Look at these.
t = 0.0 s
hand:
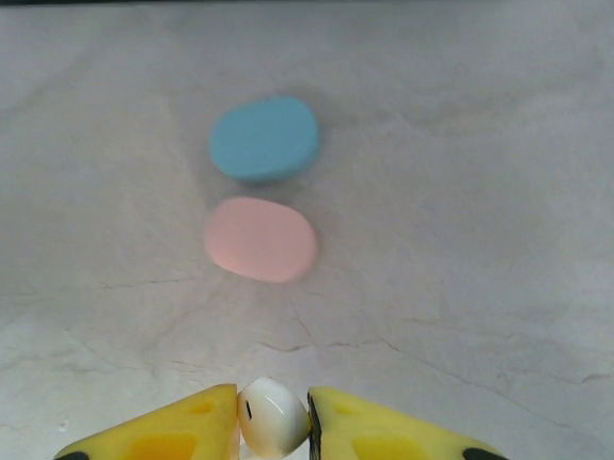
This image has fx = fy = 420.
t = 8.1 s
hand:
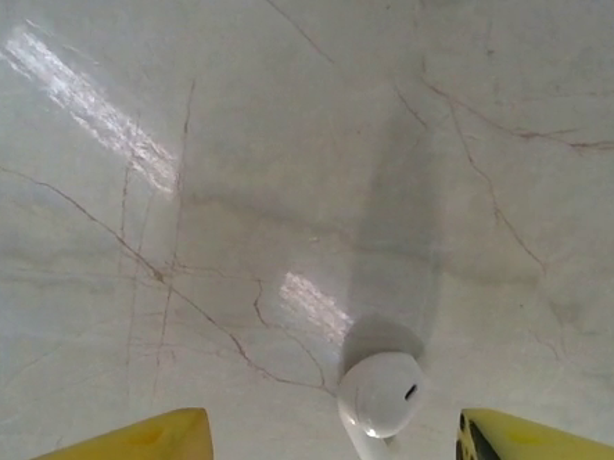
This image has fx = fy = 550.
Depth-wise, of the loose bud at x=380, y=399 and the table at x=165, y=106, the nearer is the table.
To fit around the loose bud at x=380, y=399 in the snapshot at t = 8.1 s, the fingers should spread 16 mm.
